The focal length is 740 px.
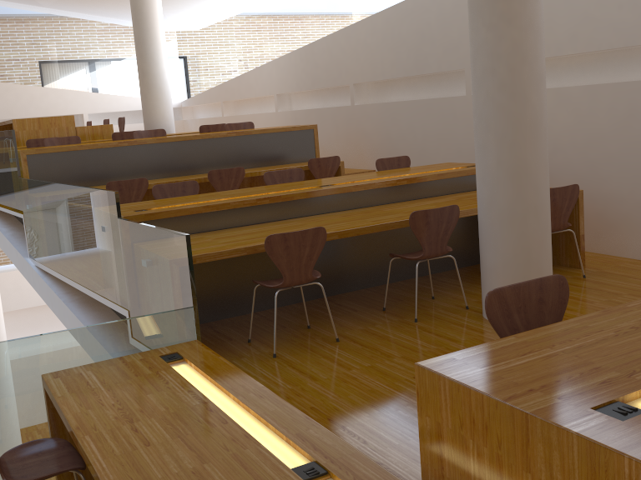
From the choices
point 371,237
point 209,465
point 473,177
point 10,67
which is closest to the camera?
point 209,465

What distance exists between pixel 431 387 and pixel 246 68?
10.6 meters

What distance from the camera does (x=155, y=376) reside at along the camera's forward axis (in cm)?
332

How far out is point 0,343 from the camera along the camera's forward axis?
3.45 metres

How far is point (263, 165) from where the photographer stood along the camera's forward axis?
8176 mm

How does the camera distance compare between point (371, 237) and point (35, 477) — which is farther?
point (371, 237)

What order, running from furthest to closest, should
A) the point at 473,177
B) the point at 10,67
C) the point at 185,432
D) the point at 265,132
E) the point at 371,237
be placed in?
the point at 10,67 > the point at 265,132 > the point at 473,177 > the point at 371,237 > the point at 185,432

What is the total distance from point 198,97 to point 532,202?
10542mm

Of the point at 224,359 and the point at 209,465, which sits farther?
the point at 224,359

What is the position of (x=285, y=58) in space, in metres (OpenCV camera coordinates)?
(-0.49, -2.59, 10.50)

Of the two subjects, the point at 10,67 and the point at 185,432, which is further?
the point at 10,67

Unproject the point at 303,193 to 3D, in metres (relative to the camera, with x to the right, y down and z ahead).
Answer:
(-0.12, -0.33, 5.26)

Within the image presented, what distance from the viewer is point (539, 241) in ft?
14.2

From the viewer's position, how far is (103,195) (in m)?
4.82

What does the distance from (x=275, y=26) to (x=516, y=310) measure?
29.8 feet

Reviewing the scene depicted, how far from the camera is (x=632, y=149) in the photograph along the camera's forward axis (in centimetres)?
564

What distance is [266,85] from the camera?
11187 millimetres

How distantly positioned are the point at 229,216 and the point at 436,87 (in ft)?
12.4

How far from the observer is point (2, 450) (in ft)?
11.5

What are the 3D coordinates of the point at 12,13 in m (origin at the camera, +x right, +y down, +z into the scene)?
(-5.57, -4.10, 13.36)

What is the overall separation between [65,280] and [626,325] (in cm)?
481

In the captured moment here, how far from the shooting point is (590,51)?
5.84 meters

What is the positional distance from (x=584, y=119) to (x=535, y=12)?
7.02 ft
